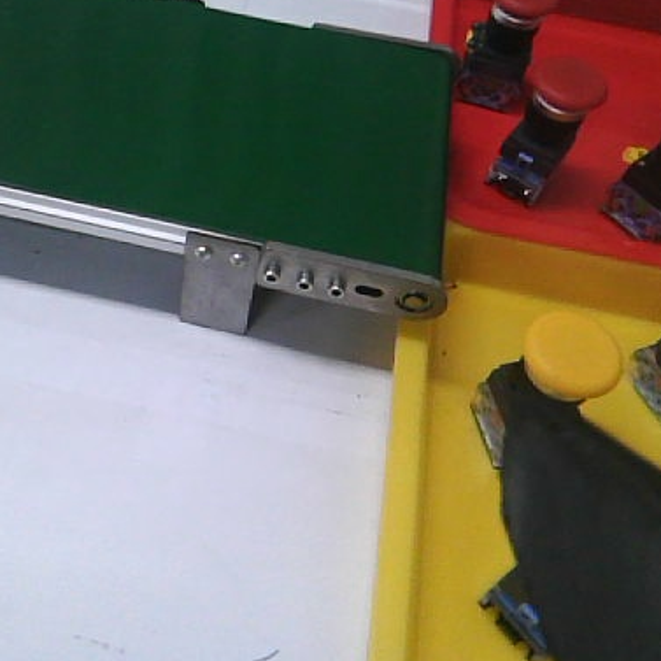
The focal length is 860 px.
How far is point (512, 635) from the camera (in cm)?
34.1
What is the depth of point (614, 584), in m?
0.09
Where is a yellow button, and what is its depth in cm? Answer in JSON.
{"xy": [570, 355], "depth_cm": 33.3}
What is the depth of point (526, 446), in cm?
10.6
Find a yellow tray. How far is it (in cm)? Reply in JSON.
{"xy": [442, 547], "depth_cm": 36.0}
